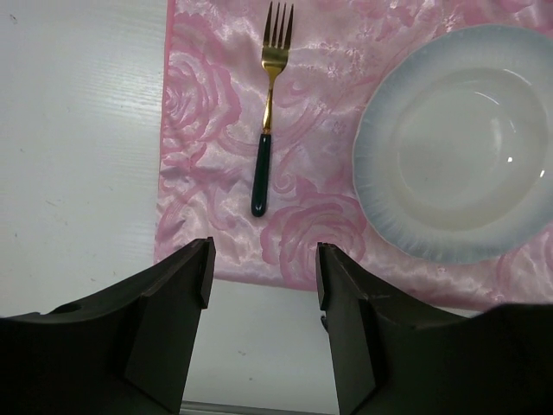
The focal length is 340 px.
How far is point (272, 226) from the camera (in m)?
0.35
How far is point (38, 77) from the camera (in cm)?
30.7
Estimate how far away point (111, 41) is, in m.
0.30
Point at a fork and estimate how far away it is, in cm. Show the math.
Pixel: (275, 51)
Edges: (256, 216), (277, 38)
Apparent size = √((277 - 256)² + (216 - 38)²) = 179 px
Real size ≈ 16.4 cm
Distance from the camera = focal length · real size / apparent size = 340 · 16.4 / 179 = 31.2 cm
